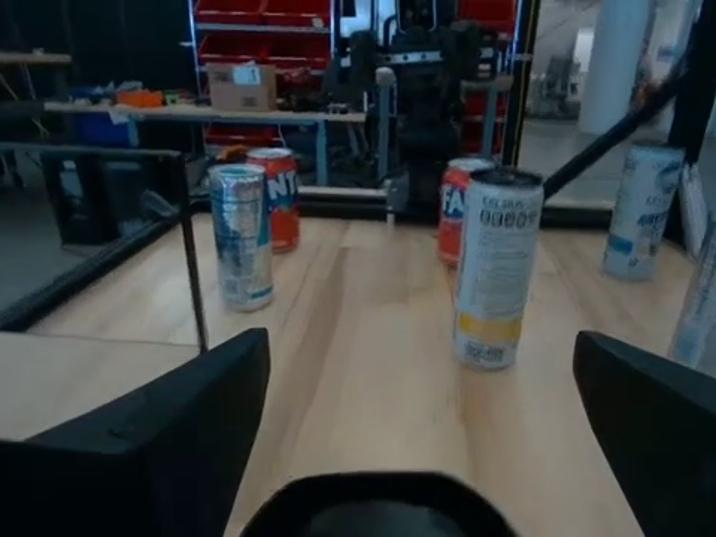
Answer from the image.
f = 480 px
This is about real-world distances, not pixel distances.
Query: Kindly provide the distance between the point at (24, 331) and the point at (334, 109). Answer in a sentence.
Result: I get 248.0cm.
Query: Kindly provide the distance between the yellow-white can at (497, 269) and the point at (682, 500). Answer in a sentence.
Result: I get 28.9cm.
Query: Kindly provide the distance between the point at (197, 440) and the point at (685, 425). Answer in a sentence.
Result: I get 7.5cm.
